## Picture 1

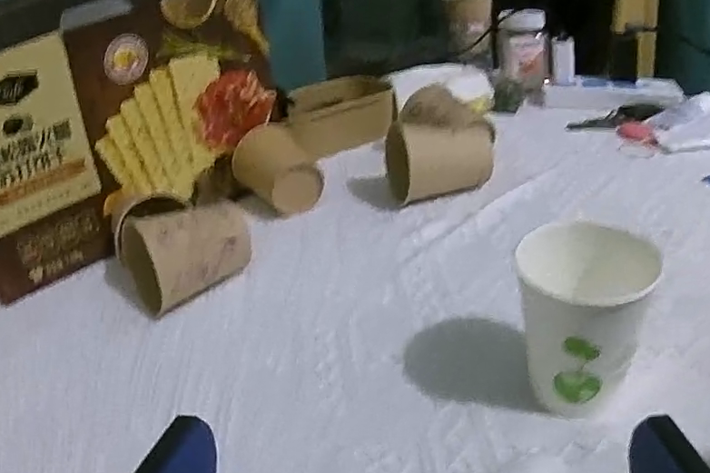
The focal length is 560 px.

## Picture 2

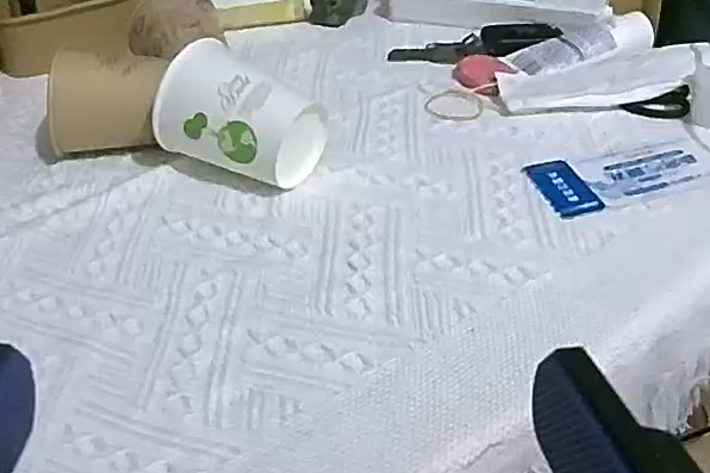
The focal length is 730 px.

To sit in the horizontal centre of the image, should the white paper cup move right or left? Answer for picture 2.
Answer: right
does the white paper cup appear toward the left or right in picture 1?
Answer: right
